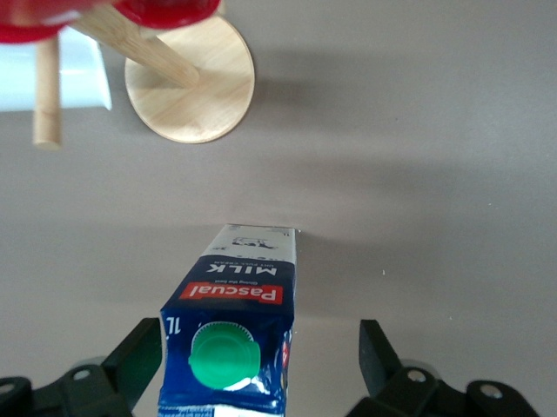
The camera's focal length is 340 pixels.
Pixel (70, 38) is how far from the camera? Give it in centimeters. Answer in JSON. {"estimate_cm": 18}
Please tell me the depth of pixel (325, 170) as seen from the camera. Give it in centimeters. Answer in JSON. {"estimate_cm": 35}
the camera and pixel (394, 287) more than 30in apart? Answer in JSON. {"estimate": false}
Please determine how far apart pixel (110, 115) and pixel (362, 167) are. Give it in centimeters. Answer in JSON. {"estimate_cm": 26}
